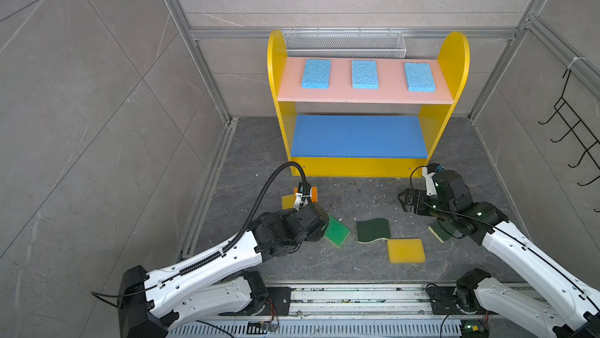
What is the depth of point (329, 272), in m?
0.806
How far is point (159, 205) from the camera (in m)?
0.799
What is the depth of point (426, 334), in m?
0.707
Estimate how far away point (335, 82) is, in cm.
75.2
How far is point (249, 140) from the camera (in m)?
1.143
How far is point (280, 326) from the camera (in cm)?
71.8
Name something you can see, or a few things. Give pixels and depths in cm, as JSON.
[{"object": "large yellow sponge", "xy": [399, 251], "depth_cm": 82.8}]
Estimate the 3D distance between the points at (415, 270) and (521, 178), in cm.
54.3
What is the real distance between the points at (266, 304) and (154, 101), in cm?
68.8
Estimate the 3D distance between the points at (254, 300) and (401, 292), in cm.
42.1
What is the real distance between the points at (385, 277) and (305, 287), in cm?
24.7
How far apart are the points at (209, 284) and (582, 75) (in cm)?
100.5
